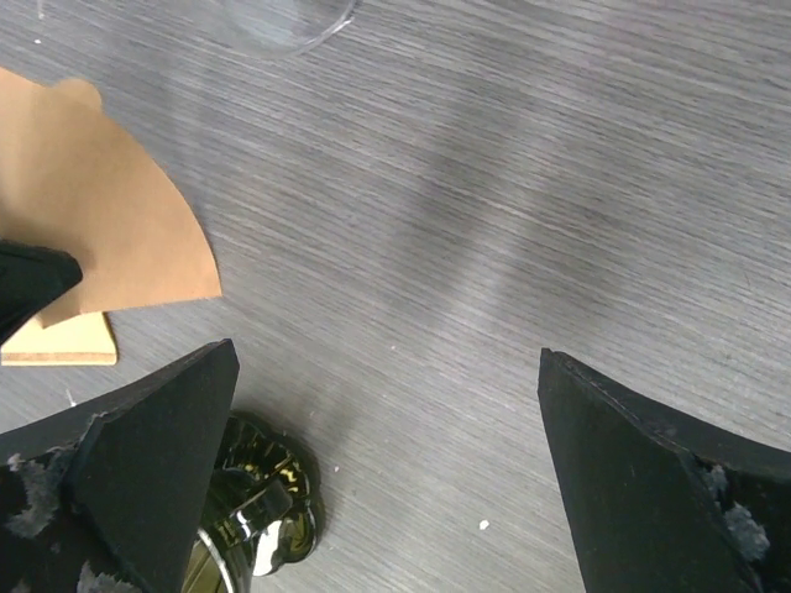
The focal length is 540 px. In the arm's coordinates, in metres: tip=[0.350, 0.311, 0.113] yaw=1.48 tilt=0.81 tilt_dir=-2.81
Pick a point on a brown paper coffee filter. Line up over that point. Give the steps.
Brown paper coffee filter: at (84, 198)
Going straight down, the gripper lands at: (473, 303)
Gap right in the picture ~ -0.160 m
Gap up in the picture ~ 0.046 m
Picture right, in the arm's axes = (cos(yaw), sin(yaw)) = (cos(1.48), sin(1.48)) = (0.091, 0.996)
Picture up, in the arm's axes = (-sin(yaw), cos(yaw)) = (-0.996, 0.091)
Move = gap right * picture right + gap up * picture up = -0.160 * (0.091, 0.996) + 0.046 * (-0.996, 0.091) = (-0.060, -0.155) m
Target = tip + move = (0.350, 0.311) + (-0.060, -0.155) = (0.290, 0.156) m
Distance to move = sqrt((-0.060)**2 + (-0.155)**2) = 0.166 m
Lined up before the move (within 0.02 m)? 0.166 >= 0.02, so no
